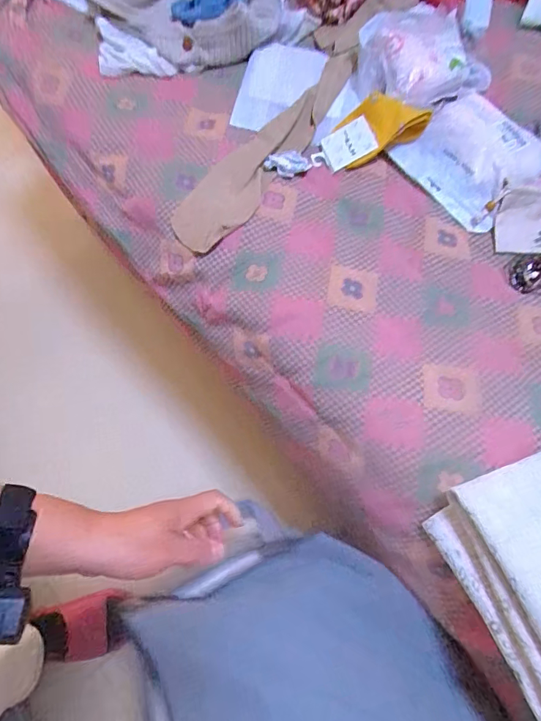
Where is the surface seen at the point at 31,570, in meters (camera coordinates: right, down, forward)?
(-0.178, 0.156, 0.326)

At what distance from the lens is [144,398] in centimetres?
146.3

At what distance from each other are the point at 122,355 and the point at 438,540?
1.225m

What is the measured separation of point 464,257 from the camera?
55.7 cm

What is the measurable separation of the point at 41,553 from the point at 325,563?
29.8cm

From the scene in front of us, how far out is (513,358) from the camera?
50.7 cm

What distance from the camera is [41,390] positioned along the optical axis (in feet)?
4.635

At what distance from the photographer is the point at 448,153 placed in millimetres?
580

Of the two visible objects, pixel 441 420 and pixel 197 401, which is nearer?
pixel 441 420

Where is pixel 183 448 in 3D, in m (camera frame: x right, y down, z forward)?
(-0.293, 0.297, 1.468)

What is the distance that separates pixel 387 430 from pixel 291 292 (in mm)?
190

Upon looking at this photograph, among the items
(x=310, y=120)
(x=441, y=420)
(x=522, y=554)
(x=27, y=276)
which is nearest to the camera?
(x=522, y=554)

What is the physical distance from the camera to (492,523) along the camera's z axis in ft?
1.290

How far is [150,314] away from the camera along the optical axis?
142.2 cm

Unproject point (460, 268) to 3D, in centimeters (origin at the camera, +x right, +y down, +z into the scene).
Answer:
(24.0, -11.5, 55.2)

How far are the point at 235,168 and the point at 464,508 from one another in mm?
471

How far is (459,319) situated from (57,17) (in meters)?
0.729

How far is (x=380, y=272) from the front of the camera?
533 millimetres

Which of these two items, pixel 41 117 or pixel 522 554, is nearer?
pixel 522 554

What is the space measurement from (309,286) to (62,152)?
0.405 meters

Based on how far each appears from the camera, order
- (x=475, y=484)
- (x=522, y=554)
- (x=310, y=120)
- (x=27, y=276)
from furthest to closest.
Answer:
1. (x=27, y=276)
2. (x=310, y=120)
3. (x=475, y=484)
4. (x=522, y=554)

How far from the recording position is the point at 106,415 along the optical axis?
4.736ft

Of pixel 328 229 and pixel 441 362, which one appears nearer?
pixel 441 362
